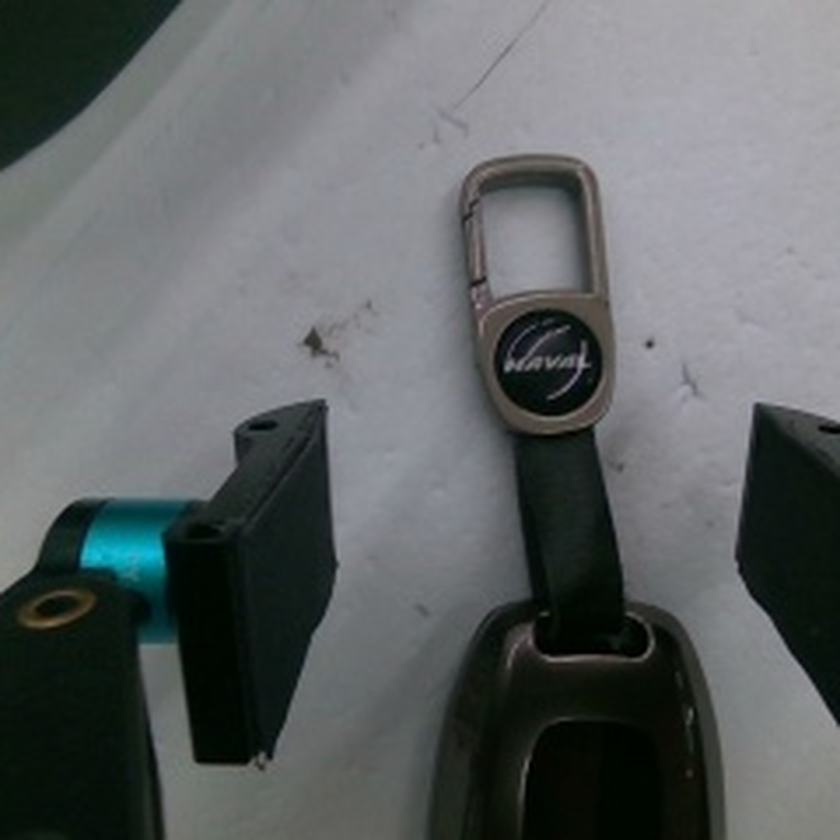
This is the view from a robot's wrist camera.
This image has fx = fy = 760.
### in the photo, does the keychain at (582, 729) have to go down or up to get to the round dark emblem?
up

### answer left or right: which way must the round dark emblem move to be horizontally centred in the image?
left

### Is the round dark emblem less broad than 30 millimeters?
Yes.

